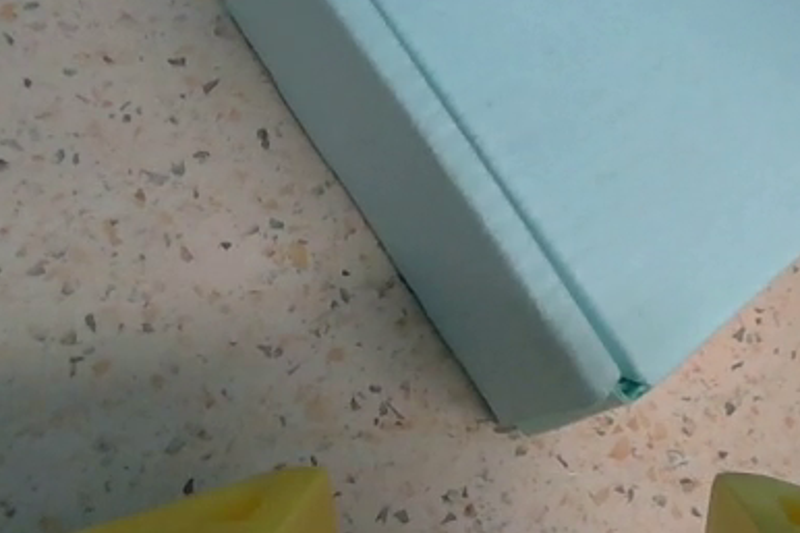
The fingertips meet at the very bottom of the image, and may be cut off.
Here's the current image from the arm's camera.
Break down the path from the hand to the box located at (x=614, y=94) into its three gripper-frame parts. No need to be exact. 2 centimeters right, then 3 centimeters up, then 7 centimeters forward
